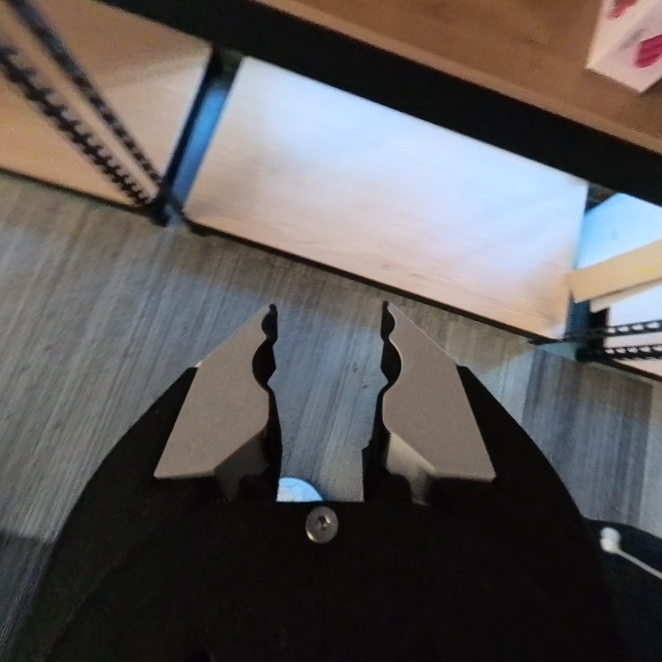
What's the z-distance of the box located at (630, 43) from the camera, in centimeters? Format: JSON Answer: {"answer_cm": 25.4}
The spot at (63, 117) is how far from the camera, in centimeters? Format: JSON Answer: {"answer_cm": 49.9}
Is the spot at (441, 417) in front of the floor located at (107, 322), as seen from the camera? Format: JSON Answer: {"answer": true}
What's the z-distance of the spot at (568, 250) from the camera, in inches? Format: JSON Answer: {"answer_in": 36.0}
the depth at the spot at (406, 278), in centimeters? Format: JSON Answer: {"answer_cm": 84.4}
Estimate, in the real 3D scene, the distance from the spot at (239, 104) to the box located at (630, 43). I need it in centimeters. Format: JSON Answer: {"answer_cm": 92.6}
